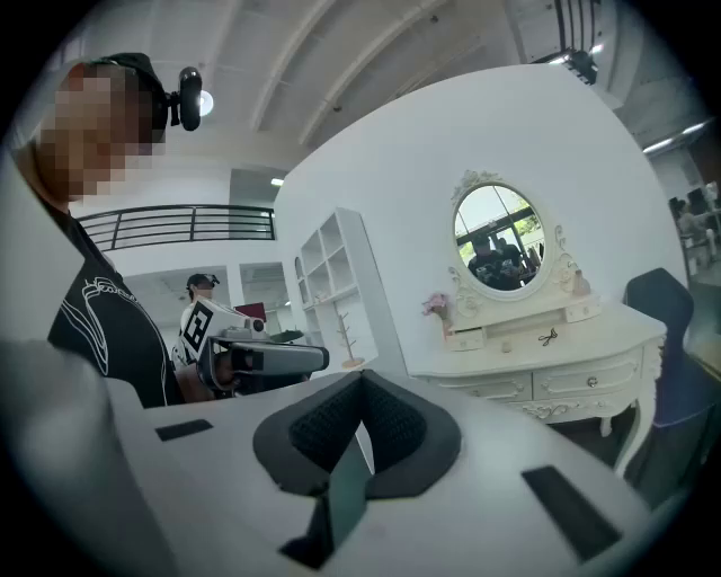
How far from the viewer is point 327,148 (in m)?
1.62

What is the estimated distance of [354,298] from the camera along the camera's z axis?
1.51 metres

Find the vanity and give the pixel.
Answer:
(542, 362)

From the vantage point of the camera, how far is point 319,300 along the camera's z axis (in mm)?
1547

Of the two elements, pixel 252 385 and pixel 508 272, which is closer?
pixel 252 385

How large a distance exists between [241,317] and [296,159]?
5.05 metres

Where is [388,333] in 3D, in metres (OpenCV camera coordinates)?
(0.200, 0.327, 1.220)

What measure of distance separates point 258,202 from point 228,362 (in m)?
4.21

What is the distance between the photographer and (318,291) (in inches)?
63.57

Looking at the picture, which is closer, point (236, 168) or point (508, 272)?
point (508, 272)

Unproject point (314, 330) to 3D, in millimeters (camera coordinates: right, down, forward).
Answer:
(-489, 447, 1740)

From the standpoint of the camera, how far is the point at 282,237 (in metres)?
2.67

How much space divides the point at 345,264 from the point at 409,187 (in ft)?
2.45

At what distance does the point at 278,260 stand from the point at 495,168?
3200 millimetres

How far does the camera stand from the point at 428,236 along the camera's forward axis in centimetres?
101.5

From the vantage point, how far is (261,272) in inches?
120.06

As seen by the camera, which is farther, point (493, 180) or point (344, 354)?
point (344, 354)

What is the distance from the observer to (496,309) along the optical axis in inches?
29.63
